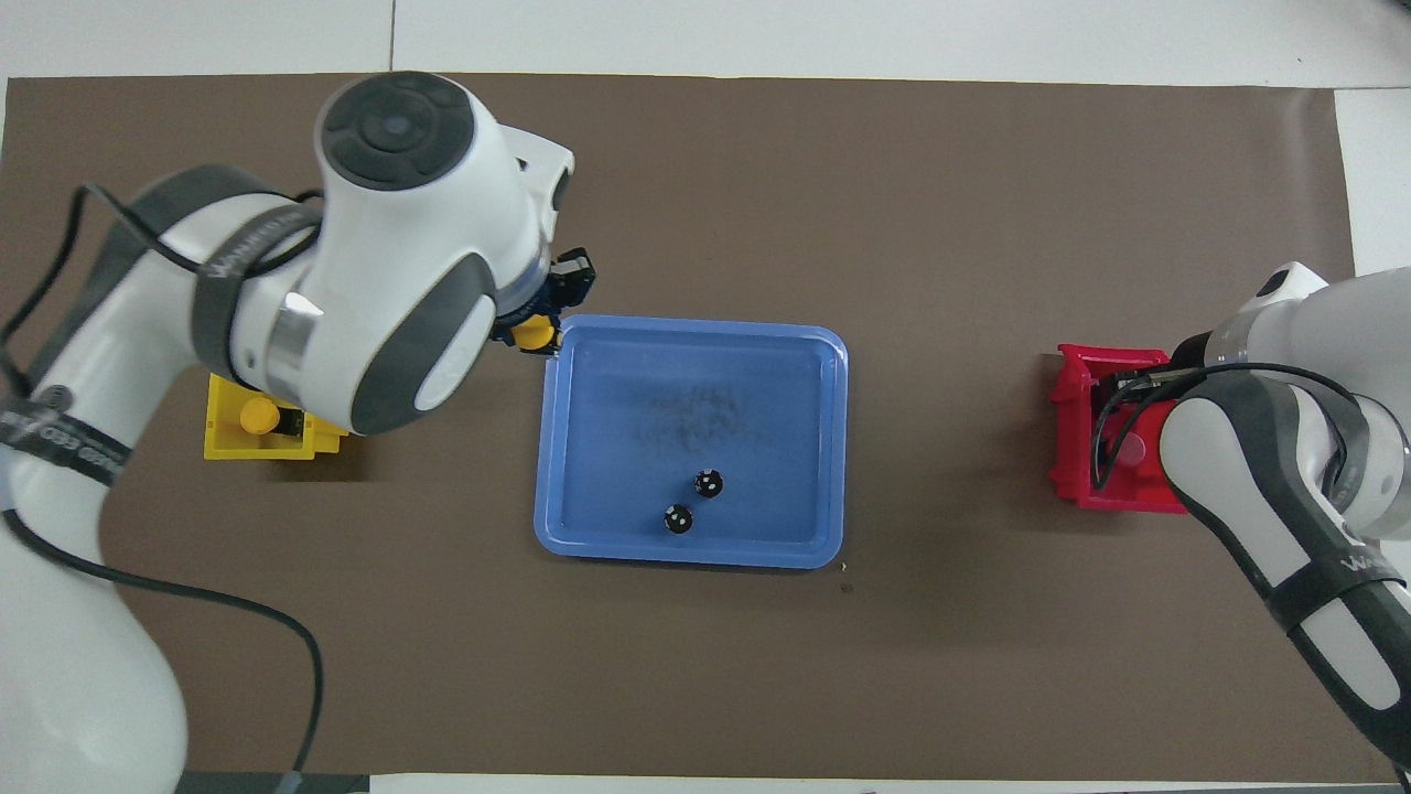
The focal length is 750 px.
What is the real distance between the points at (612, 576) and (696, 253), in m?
0.380
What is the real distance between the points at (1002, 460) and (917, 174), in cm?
34.5
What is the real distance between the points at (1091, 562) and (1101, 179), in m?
0.443
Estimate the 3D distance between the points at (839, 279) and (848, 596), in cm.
35.8
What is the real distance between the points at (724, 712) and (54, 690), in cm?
62.6
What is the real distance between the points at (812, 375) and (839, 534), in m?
0.179
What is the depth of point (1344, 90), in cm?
89.7
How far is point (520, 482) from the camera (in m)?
0.848
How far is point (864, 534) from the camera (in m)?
0.841
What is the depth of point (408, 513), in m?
0.842
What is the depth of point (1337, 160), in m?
0.886
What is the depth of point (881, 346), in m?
0.865
